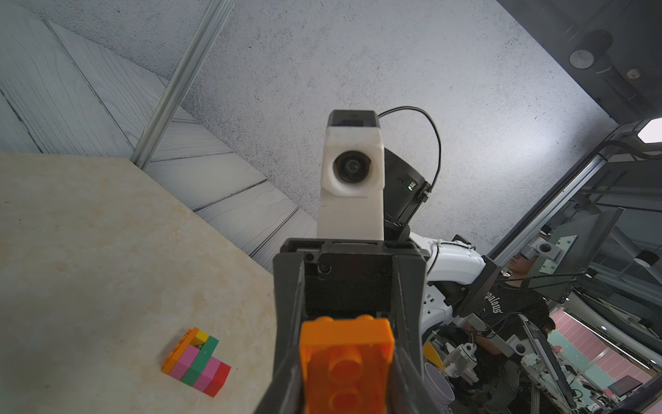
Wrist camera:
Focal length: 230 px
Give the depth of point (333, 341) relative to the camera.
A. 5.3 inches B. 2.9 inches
B

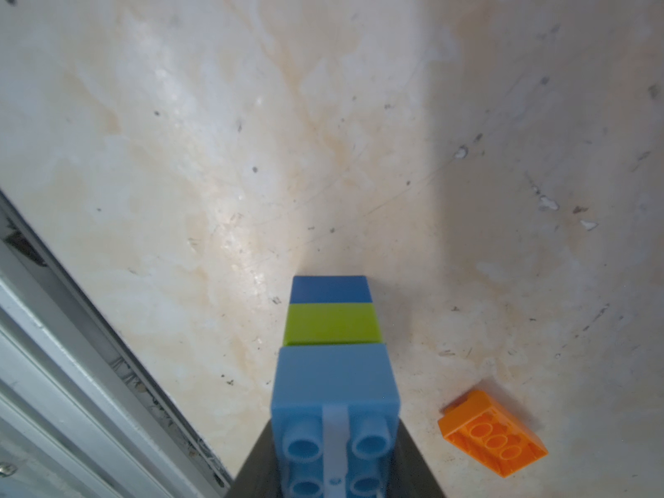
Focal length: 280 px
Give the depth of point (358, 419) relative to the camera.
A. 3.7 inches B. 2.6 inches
B

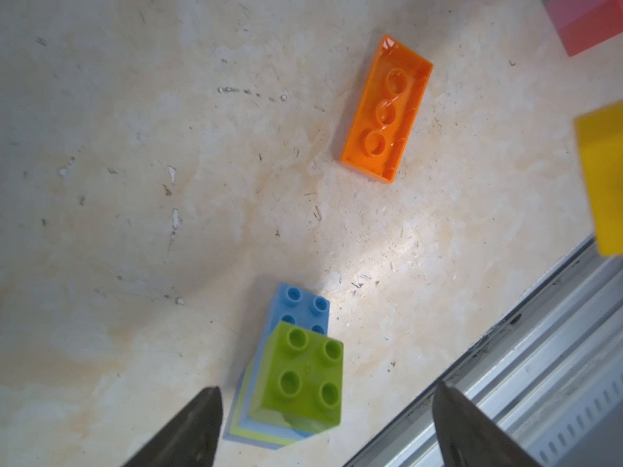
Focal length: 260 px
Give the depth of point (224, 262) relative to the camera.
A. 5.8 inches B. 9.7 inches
A

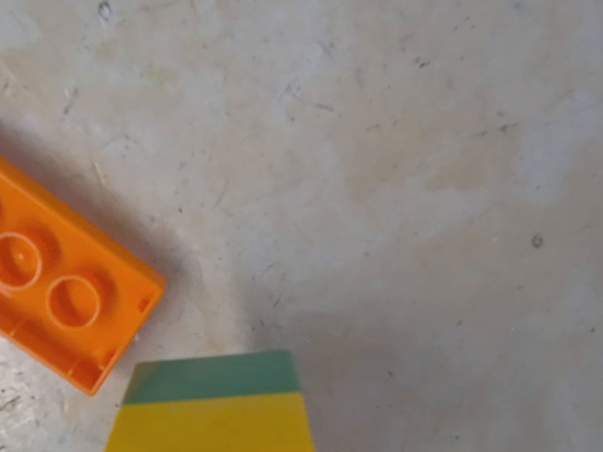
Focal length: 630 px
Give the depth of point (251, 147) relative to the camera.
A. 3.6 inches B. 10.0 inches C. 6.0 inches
C

